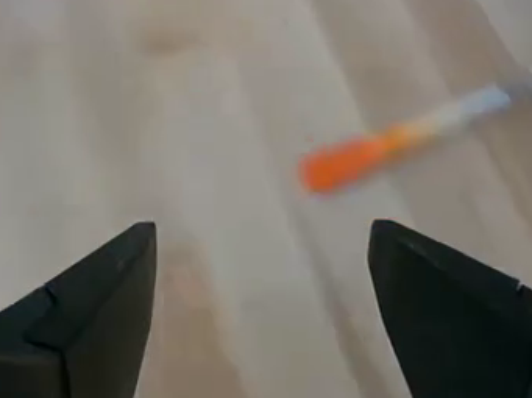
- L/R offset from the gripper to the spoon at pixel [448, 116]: right by 0.097 metres
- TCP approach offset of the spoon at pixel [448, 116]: 0.130 metres
